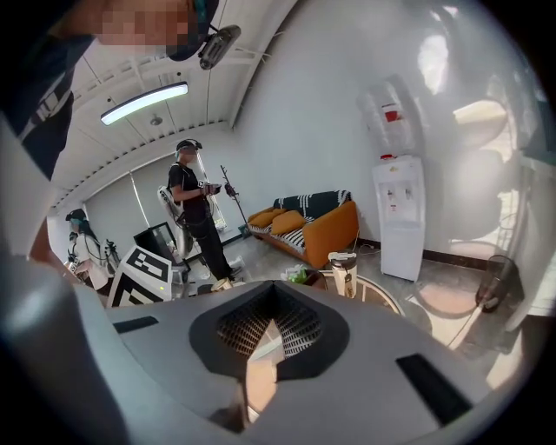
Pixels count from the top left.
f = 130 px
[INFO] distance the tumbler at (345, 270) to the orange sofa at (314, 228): 0.7 m
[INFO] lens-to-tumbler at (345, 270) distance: 0.3 m
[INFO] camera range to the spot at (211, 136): 2.7 m
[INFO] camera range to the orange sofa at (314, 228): 1.0 m
